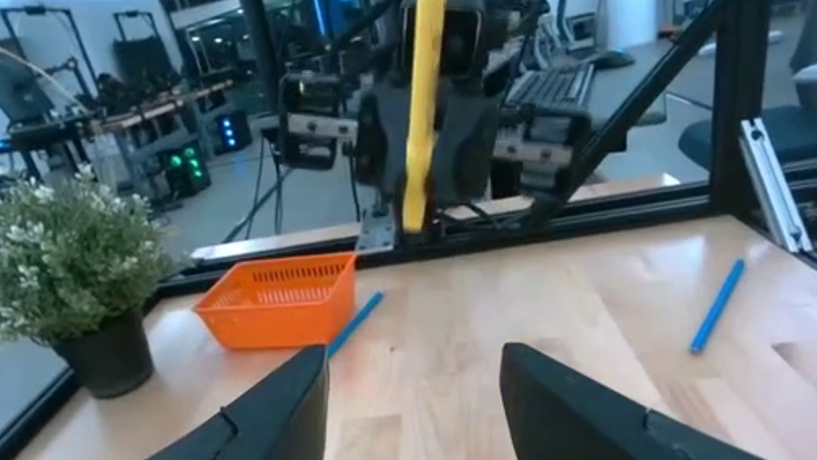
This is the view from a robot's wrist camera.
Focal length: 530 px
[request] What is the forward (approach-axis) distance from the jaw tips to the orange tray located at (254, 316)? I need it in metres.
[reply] Approx. 0.387 metres.
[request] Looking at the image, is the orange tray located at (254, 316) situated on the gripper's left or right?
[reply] Left.
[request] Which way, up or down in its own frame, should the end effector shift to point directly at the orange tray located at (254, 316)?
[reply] Down.
